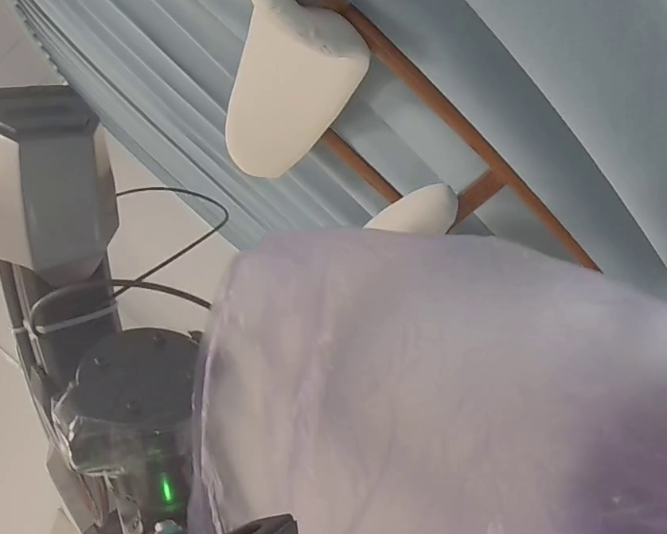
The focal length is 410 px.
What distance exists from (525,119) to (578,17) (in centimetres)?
17.2

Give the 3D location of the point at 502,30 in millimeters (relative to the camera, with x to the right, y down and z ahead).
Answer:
(131, -212, 318)

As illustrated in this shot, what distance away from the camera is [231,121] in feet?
2.568

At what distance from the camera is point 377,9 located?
45.0 cm

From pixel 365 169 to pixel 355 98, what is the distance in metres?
0.143

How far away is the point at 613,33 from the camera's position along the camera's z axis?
0.276 metres

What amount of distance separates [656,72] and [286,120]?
57.3cm

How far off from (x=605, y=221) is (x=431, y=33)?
330 millimetres

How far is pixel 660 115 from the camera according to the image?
0.949 feet

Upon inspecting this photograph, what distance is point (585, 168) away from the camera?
450 millimetres

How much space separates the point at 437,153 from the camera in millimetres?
664

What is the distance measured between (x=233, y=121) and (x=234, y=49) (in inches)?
5.31

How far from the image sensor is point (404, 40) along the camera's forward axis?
46.1 cm

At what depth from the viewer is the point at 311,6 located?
1.315ft

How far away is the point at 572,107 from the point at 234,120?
61.1 centimetres

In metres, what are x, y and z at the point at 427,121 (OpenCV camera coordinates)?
(0.133, -0.227, 0.621)

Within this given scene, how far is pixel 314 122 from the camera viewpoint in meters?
0.708

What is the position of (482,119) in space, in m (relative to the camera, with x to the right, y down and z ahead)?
(0.171, -0.185, 0.474)
